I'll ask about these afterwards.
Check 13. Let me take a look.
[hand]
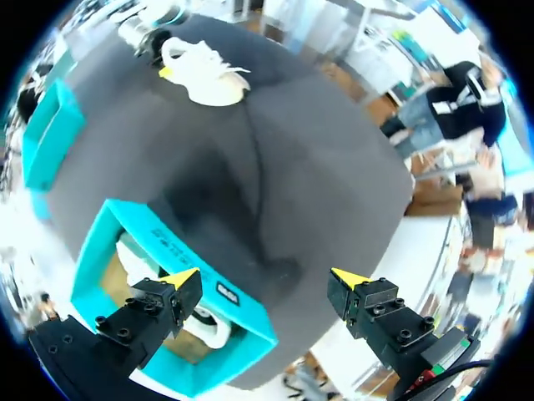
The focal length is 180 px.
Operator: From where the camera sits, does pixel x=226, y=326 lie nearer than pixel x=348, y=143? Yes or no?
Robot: yes
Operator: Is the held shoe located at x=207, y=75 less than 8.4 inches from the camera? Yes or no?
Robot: no
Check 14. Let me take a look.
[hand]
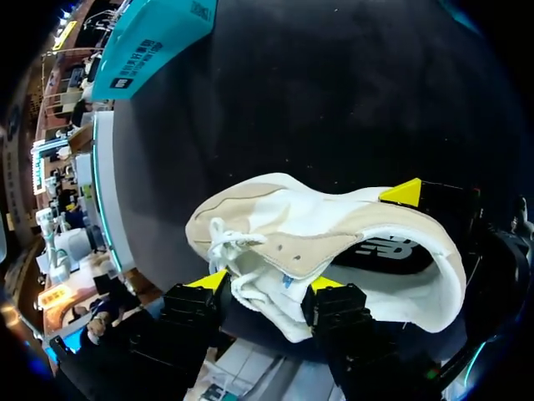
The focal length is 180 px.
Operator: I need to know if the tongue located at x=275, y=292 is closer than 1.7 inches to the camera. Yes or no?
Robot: no
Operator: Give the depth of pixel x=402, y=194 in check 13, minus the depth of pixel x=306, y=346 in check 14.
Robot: 9.2 inches
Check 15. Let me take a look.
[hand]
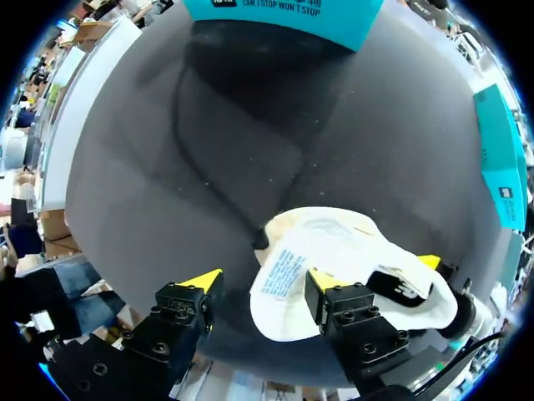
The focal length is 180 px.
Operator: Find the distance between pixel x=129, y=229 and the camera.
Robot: 9.5 inches
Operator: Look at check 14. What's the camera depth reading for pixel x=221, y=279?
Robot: 4.0 inches
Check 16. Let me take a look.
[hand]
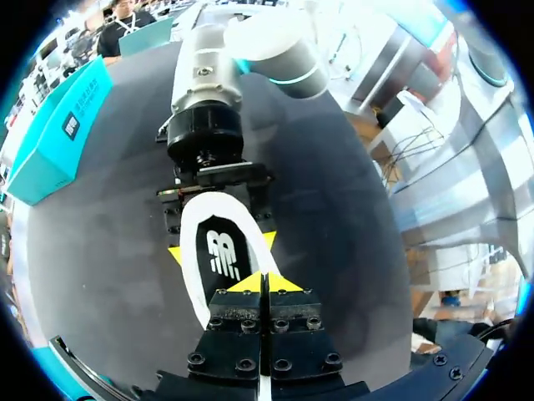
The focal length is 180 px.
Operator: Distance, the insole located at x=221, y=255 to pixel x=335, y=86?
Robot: 87.0 inches
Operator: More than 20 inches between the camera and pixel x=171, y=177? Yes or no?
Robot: no
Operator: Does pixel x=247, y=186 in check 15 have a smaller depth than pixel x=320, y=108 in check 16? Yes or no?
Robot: yes
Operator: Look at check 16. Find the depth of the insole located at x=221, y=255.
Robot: 7.3 inches
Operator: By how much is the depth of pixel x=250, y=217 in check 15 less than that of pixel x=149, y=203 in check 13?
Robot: 4.5 inches
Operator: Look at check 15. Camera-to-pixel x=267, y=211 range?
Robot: 8.6 inches
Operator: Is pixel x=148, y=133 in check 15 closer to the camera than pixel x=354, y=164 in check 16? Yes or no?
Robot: yes
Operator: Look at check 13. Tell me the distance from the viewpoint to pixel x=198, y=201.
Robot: 14.2 inches
